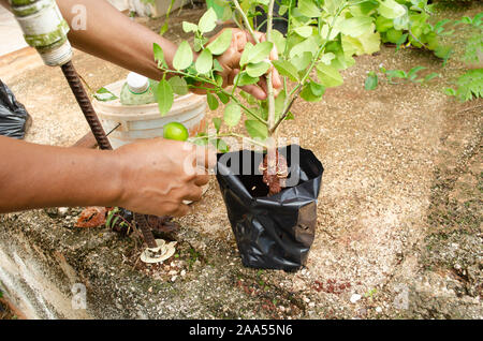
- The white plastic bucket and the black plastic planting bag at x=273, y=213: which one is nearer to the camera?
1. the white plastic bucket
2. the black plastic planting bag
- 2
- closer one? the green bottle at x=137, y=90 / the rusty metal rod at x=101, y=136
1. the green bottle
2. the rusty metal rod
- 2
- The green bottle at x=137, y=90: how wide?
1. 1.5cm
2. 3.1cm
3. 6.4cm
- 3
- Edge to edge, how wide is the rusty metal rod at x=101, y=136?
1. 2.8cm
2. 5.4cm
3. 1.4cm
- 3
- How far is the rusty metal rod at x=101, y=136 away from the green bottle at x=137, y=90?
1. 7.1cm
2. 17.5cm
3. 11.1cm
- 2
- Any idea how wide the black plastic planting bag at x=273, y=213 is?
1. 29.7cm
2. 8.8cm
3. 13.2cm
4. 19.8cm
- 3
